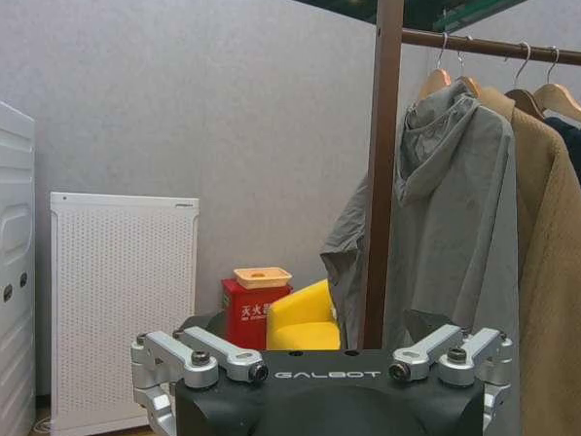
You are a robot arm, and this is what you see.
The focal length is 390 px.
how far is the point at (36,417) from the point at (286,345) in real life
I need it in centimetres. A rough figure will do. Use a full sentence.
The distance of the point at (286,345) from the point at (36,417) is about 119cm.
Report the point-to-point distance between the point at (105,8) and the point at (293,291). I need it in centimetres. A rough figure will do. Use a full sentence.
A straight line from the point at (105,8) to the point at (293,291) would be 175cm long.
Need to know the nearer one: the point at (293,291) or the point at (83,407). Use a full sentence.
Depth-wise, of the point at (293,291) and the point at (83,407), the nearer is the point at (83,407).
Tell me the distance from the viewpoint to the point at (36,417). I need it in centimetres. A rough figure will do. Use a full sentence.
The range from the camera to the point at (36,417) is 173cm.
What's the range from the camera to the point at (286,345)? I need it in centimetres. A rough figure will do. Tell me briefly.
The scene depth at the point at (286,345) is 189cm.
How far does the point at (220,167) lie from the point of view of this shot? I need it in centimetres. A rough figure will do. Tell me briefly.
The point at (220,167) appears at a camera distance of 209cm.
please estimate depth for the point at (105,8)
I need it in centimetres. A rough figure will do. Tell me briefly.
The camera is separated from the point at (105,8) by 180cm.
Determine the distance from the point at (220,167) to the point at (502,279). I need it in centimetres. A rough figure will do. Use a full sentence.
The vector from the point at (220,167) to the point at (502,279) has a length of 179cm.
